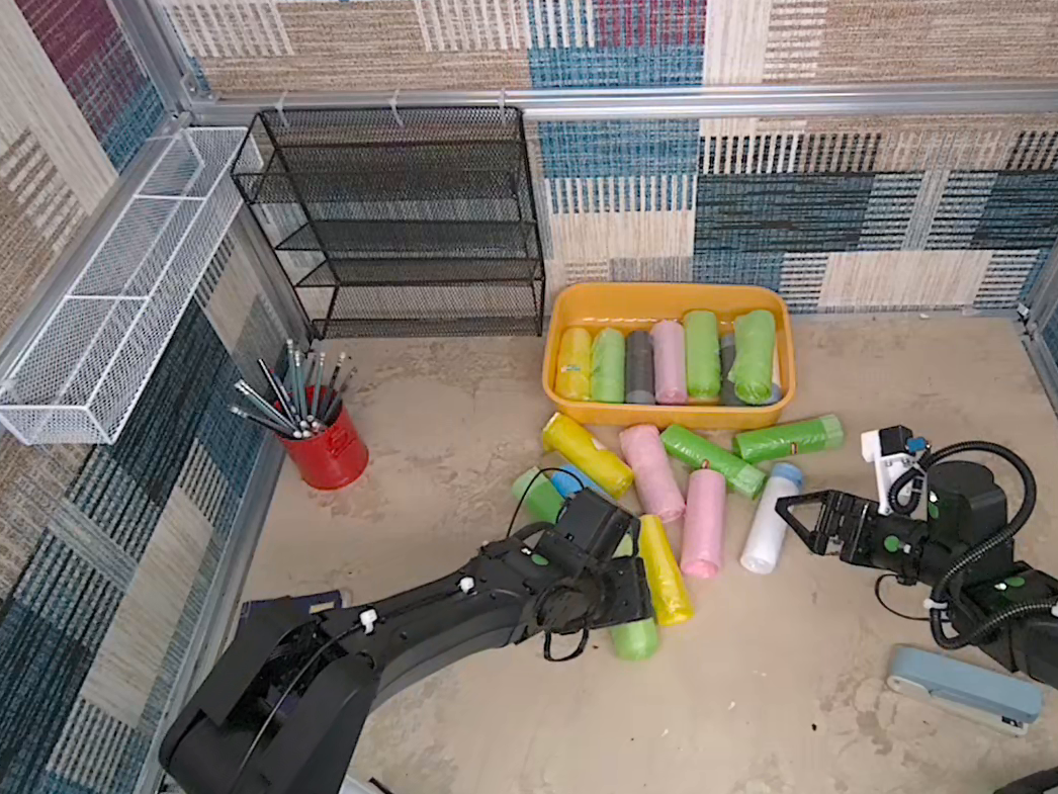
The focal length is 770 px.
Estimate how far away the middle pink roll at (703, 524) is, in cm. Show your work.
True size ~ 14.1 cm
Edge pixels: (703, 470), (703, 577)
Size in pixels = 577 - 470 = 107 px
Distance from the camera = focal length * true size / size in pixels = 770 * 14.1 / 107 = 101.5 cm
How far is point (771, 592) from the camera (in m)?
0.937
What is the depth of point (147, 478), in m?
0.881
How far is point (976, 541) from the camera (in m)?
0.665
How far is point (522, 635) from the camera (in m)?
0.622
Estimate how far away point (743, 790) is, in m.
0.803
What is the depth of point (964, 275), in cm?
121.8
